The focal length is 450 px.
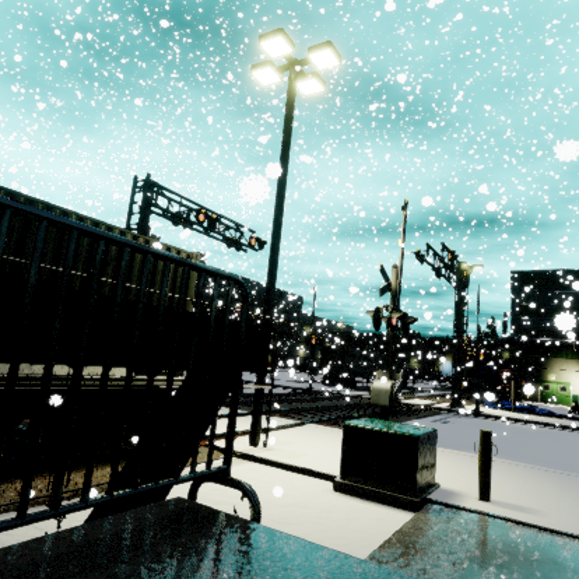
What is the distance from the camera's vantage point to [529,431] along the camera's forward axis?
21719 millimetres

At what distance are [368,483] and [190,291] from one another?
5089 mm

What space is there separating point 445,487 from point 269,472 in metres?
3.33

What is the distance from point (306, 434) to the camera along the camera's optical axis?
1280 cm

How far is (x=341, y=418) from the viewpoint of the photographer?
56.0 feet

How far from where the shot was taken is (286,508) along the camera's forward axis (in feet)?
22.4

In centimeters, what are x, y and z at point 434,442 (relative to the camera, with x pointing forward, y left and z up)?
(835, -268, -284)

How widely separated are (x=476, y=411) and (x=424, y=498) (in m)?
21.0

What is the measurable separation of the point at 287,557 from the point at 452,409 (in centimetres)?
2794

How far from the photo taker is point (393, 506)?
7.39 metres

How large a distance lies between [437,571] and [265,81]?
39.2 ft

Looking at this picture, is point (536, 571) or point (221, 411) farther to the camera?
point (221, 411)

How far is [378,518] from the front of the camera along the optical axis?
22.4ft

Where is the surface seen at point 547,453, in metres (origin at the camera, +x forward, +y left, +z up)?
(15.45, -8.82, -5.62)

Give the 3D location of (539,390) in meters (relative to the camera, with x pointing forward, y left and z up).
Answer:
(50.34, -27.88, -11.35)

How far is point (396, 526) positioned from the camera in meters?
6.54

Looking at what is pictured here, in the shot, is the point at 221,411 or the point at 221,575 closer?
the point at 221,575

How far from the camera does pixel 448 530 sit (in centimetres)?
635

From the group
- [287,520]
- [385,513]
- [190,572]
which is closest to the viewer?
[190,572]

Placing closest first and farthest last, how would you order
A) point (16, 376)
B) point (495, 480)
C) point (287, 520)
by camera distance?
point (16, 376)
point (287, 520)
point (495, 480)

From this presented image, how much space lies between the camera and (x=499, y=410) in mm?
30005

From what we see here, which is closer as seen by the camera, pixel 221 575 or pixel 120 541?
pixel 221 575

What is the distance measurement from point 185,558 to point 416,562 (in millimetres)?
4753
